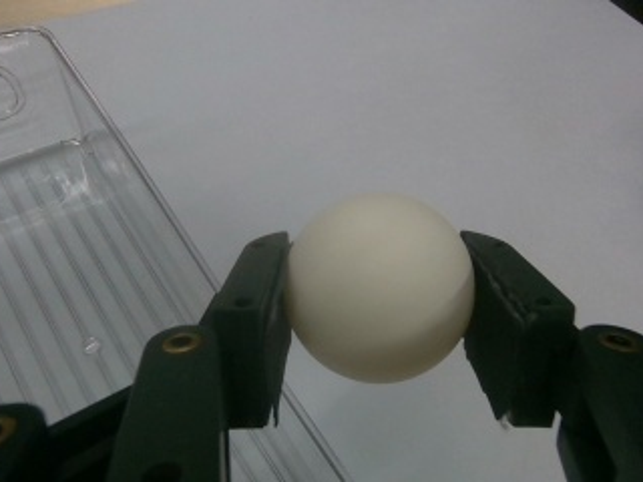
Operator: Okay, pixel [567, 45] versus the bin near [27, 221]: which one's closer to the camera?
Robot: The bin near [27, 221] is closer to the camera.
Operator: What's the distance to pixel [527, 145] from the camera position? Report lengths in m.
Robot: It's about 0.339 m away.
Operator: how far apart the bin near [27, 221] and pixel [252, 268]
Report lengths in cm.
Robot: Close to 20.3 cm.
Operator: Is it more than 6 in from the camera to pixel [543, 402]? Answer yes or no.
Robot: No.
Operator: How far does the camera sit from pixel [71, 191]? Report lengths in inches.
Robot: The depth is 9.6 in.
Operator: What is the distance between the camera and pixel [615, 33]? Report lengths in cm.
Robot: It's roughly 44.9 cm from the lens.
